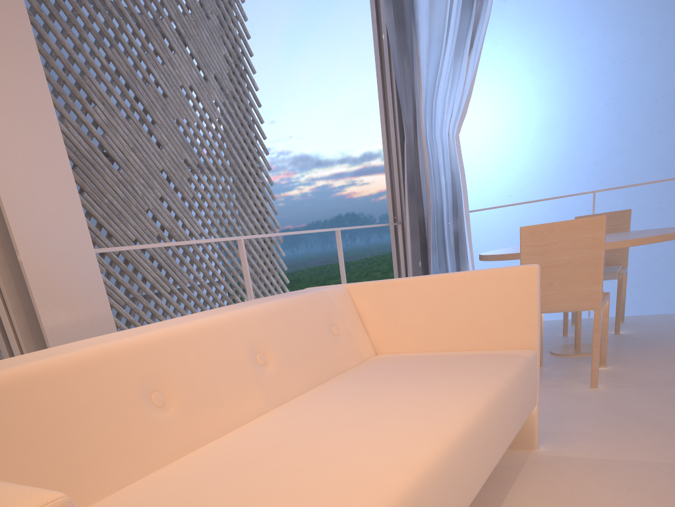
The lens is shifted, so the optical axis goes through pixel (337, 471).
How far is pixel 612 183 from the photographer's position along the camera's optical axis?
704 cm

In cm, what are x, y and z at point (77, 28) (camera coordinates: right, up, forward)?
(-134, 228, 279)

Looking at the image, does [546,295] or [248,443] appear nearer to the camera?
[248,443]

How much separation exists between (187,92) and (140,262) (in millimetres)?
1303

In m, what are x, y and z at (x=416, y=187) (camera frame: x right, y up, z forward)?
(0.33, 1.18, 2.26)

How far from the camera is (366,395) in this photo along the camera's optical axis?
0.80 metres

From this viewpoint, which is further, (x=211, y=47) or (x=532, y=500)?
(x=211, y=47)

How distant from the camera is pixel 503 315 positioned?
3.29 feet

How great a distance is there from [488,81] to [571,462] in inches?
326

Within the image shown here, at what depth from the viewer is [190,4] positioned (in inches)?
140

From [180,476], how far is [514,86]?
8.64 metres

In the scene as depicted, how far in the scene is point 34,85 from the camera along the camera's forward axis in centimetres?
91

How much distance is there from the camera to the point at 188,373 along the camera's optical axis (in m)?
0.74

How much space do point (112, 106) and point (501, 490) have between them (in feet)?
10.8

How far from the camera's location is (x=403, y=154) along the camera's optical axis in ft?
7.61

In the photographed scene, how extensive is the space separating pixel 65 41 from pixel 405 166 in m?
1.94

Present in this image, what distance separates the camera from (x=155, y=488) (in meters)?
0.58

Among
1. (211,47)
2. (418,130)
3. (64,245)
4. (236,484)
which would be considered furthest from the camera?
(211,47)

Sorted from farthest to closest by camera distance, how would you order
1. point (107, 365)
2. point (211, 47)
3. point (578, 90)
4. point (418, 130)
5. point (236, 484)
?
point (578, 90)
point (211, 47)
point (418, 130)
point (107, 365)
point (236, 484)

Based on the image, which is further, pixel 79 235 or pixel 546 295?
pixel 546 295

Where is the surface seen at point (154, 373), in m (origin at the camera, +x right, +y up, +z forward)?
(-0.23, 0.13, 0.69)

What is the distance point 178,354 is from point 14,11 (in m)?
0.67

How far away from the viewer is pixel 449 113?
2.17m
